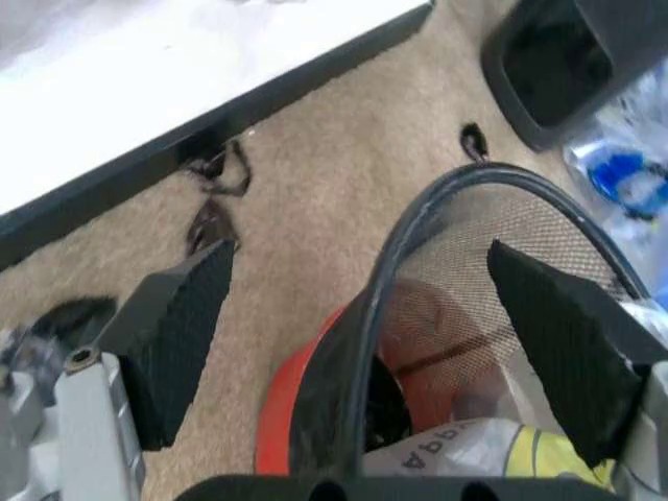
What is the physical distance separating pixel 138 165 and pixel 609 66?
69.6 cm

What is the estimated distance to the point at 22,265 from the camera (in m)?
0.28

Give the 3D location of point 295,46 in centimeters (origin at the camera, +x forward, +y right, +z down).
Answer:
(36.4, -4.0, -16.7)

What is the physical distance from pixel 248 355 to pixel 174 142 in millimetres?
174

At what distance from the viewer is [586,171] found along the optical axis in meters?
0.70

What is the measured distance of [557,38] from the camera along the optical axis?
578 millimetres

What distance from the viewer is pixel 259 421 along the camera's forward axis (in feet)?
1.10

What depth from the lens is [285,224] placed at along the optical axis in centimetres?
40.8

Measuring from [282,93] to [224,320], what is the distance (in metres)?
0.22

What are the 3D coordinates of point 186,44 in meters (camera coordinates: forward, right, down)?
(0.250, -0.109, -0.116)

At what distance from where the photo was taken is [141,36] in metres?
0.22

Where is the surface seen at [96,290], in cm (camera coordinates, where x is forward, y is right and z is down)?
(30.2, -21.3, 2.6)

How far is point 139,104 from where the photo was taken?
0.26m

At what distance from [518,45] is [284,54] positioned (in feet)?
1.62

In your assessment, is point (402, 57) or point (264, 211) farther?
point (402, 57)

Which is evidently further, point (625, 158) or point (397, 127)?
point (625, 158)

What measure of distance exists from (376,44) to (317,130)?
155 millimetres

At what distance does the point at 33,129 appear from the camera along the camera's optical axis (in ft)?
0.69

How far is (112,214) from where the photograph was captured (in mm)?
322

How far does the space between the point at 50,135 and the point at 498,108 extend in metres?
0.71

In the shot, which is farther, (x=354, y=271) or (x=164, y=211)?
(x=354, y=271)

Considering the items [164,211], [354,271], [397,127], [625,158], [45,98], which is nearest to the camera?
[45,98]

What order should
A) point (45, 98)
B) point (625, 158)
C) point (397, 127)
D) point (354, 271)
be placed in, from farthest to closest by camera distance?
1. point (625, 158)
2. point (397, 127)
3. point (354, 271)
4. point (45, 98)
